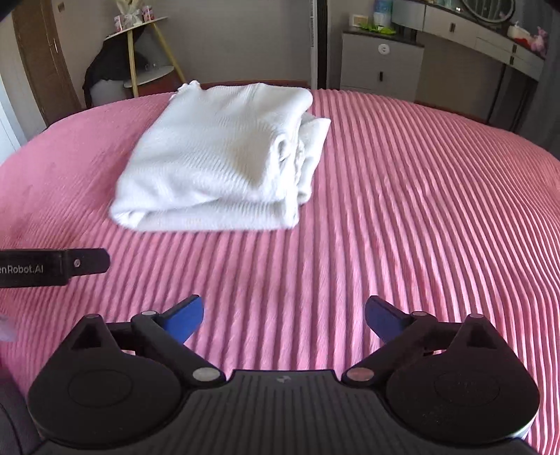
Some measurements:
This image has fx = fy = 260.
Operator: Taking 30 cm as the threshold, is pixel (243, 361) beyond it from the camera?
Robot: no
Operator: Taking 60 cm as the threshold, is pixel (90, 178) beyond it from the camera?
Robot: no
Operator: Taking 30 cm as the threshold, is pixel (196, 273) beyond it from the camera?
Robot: no
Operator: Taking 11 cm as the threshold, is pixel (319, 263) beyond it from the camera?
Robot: yes
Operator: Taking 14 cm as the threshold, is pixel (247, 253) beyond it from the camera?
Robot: yes
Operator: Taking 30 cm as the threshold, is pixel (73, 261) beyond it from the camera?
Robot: no
